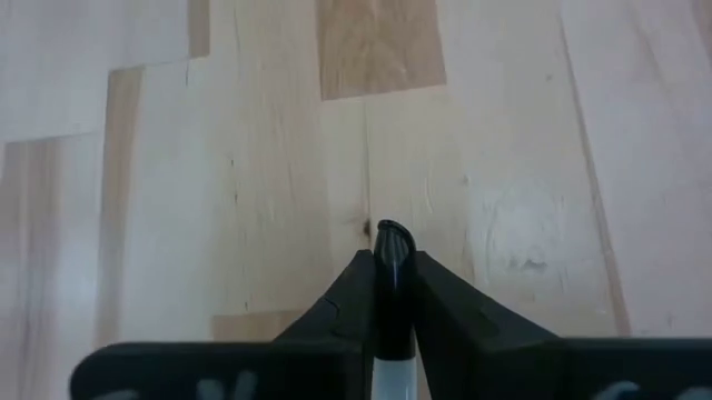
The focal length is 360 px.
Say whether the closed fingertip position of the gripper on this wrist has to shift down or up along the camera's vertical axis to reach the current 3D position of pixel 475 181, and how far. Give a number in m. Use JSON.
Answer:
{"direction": "up", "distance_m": 0.026}

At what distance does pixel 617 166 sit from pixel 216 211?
0.139 meters

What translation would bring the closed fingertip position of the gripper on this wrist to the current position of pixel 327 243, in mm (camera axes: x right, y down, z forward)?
(-21, -4, 15)

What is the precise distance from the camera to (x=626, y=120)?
0.122 m

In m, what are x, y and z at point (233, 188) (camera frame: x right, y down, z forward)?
(-0.045, -0.005, 0.132)

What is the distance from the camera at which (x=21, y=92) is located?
15.0 centimetres

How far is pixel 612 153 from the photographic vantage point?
12.0 cm

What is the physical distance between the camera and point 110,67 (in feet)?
0.484

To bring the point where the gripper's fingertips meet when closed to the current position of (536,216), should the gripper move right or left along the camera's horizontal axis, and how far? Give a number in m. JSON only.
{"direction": "right", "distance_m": 0.049}

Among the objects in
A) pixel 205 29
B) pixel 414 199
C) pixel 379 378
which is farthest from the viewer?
pixel 205 29

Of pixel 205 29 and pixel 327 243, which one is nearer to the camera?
pixel 327 243

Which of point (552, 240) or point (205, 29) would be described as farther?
point (205, 29)

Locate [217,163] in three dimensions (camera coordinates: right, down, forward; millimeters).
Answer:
(-52, -14, 134)

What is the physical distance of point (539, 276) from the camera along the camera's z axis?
11.5 centimetres

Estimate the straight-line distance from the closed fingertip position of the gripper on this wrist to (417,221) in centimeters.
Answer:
2.1

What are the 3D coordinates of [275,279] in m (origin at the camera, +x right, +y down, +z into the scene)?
(-0.028, 0.027, 0.124)

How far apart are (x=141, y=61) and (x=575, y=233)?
0.576 feet

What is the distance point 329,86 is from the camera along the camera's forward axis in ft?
0.445

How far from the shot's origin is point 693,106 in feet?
0.394

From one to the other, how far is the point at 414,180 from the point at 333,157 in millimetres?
30

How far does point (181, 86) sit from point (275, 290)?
3.50 inches

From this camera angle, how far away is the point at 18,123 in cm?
14.7

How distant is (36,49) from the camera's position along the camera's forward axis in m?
0.153

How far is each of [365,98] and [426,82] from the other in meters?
0.023

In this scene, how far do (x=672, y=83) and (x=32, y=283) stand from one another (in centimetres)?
24.0

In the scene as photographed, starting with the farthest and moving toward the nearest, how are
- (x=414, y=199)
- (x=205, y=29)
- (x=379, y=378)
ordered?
1. (x=205, y=29)
2. (x=414, y=199)
3. (x=379, y=378)

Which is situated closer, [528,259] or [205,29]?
[528,259]
